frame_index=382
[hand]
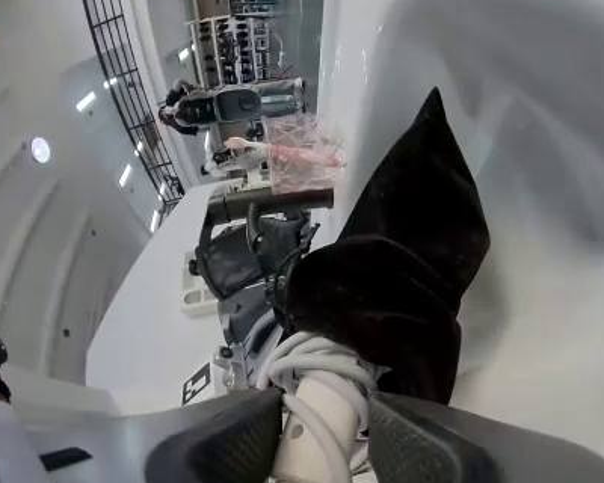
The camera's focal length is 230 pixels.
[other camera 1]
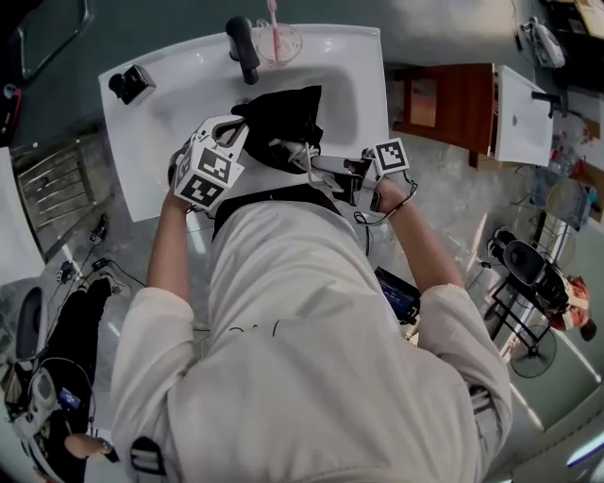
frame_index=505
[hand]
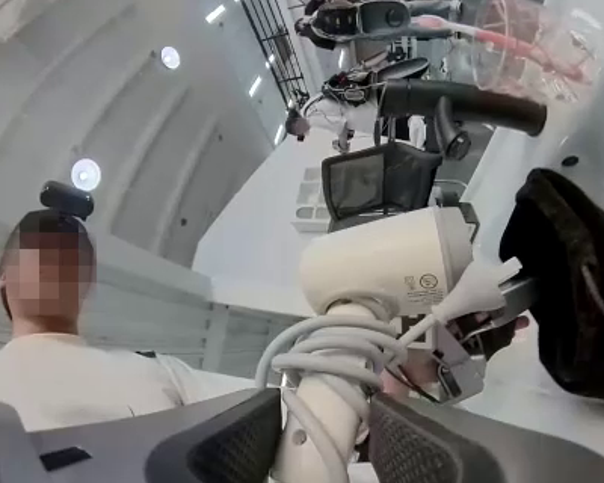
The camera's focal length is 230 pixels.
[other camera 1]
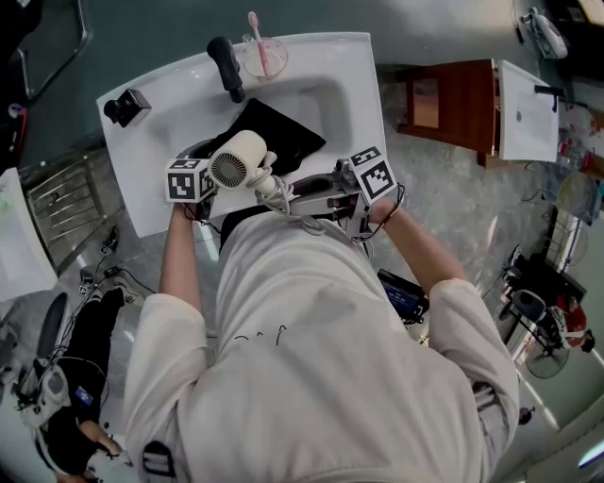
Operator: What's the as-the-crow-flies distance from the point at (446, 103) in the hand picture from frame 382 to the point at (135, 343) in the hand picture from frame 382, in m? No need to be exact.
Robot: 3.8 metres or so.
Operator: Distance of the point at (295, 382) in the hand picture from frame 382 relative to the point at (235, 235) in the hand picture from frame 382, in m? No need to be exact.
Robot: ~1.2 metres
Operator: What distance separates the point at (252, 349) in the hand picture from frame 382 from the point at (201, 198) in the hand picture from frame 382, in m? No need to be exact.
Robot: The distance is about 4.8 metres.
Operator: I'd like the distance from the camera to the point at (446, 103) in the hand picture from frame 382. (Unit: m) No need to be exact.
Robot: Close to 0.2 metres.
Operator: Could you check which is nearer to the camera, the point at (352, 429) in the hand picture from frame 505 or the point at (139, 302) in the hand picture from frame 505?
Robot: Should be the point at (352, 429) in the hand picture from frame 505.
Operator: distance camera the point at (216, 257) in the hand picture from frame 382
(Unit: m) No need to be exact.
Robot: It's 1.3 metres away.
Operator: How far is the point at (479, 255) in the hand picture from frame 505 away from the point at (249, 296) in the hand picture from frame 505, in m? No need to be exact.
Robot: Roughly 2.2 metres in a straight line.
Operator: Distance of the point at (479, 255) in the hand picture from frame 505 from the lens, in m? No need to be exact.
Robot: Close to 0.4 metres.
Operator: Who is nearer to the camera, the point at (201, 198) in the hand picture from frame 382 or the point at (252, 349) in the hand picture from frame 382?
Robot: Pretty sure it's the point at (252, 349) in the hand picture from frame 382.
